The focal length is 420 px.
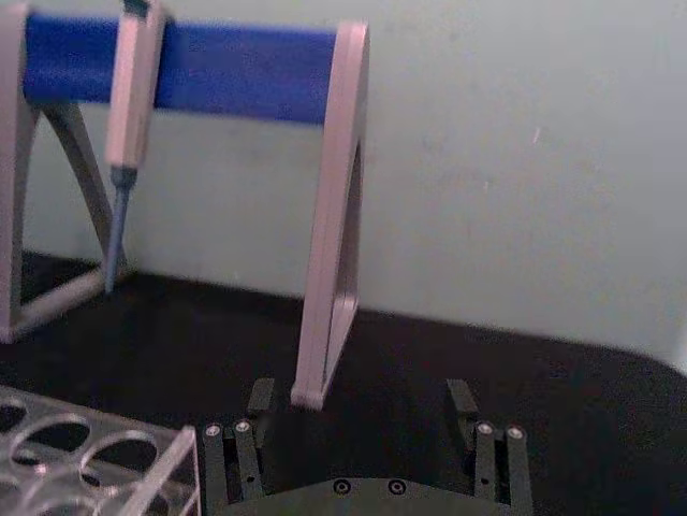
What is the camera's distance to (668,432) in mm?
330

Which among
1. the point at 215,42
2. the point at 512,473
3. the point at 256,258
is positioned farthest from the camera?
the point at 256,258

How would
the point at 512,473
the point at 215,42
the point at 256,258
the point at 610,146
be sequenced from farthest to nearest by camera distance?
the point at 256,258, the point at 610,146, the point at 215,42, the point at 512,473

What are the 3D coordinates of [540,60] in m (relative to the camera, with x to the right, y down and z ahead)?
(0.177, -0.176, 0.373)

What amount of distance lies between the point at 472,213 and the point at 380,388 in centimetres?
19.9

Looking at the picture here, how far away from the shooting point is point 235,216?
0.481 meters

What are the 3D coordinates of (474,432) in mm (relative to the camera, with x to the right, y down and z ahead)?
(44, 57, 138)

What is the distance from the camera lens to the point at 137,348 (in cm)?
37.5

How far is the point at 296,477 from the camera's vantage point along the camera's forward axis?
26.6 centimetres

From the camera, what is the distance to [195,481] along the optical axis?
8.07 inches

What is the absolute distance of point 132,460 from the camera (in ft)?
0.889

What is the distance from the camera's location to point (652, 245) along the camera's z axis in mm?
408

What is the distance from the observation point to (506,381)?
376mm

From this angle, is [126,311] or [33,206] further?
[33,206]

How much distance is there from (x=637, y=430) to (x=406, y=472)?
19.7cm

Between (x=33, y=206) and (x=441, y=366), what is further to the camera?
(x=33, y=206)

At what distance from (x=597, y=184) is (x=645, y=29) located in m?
0.131

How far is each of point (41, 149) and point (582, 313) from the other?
0.644m

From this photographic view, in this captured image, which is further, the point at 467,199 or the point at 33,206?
the point at 33,206

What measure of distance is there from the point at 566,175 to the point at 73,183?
1.806 ft

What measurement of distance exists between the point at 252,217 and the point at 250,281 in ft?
0.258

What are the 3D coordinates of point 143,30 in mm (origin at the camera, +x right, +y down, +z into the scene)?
(-137, -158, 291)

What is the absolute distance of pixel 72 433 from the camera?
0.925 ft
